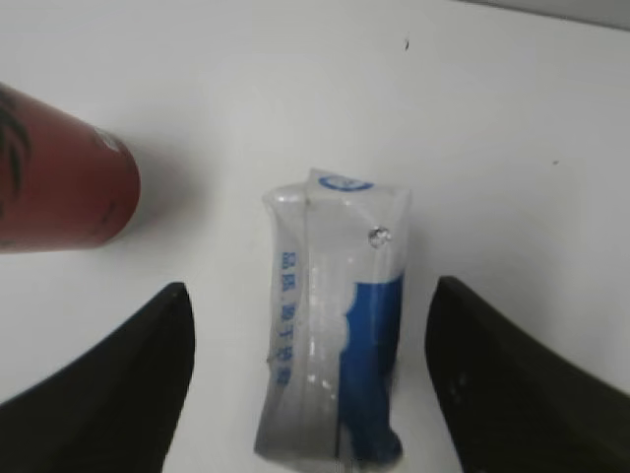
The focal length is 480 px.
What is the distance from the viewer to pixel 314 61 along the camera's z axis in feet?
0.66

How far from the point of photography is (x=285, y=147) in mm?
201

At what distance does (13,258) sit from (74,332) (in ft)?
0.14

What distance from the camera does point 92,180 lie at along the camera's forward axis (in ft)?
0.56

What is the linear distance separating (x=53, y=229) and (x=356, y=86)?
12.5 centimetres

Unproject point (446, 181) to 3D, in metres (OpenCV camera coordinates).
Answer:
(0.052, -0.015, 0.196)

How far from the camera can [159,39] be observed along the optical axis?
0.21 metres

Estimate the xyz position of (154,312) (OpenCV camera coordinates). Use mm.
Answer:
(-33, 19, 99)

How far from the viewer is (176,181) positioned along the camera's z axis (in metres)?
0.20

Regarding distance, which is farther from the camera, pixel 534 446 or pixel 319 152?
pixel 319 152

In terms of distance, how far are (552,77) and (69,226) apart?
0.623 ft

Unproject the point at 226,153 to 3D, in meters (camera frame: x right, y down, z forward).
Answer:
(-0.038, -0.028, 0.203)

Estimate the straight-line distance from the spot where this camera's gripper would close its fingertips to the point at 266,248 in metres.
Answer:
0.08

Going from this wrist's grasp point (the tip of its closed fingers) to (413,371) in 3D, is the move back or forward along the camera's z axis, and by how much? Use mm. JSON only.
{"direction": "forward", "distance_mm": 73}

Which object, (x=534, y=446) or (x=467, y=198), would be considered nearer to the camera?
(x=534, y=446)

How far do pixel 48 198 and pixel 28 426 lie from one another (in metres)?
0.10

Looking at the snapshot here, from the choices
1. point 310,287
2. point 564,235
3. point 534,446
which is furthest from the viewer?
point 564,235

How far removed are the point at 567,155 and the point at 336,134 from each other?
0.09 meters

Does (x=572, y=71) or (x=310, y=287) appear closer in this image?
(x=310, y=287)

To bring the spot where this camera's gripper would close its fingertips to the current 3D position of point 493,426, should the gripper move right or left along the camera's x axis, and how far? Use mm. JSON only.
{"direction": "right", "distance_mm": 32}

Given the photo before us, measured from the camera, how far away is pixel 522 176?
194 millimetres

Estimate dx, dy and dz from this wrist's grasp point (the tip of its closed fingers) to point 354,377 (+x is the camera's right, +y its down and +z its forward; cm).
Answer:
(0.9, 0.7, -2.2)

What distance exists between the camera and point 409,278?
0.20m

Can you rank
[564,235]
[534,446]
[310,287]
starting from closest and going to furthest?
1. [534,446]
2. [310,287]
3. [564,235]

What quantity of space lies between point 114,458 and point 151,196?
14.4 cm

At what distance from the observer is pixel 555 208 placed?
192mm

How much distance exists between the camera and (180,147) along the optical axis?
0.20 metres
